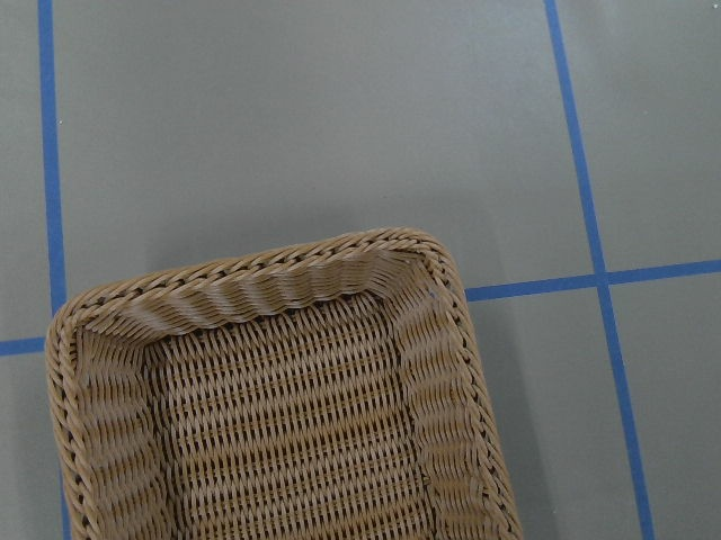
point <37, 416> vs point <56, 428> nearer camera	Point <56, 428>
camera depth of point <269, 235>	39 cm
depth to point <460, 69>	43 cm
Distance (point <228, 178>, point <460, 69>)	21 cm
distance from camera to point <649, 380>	41 cm
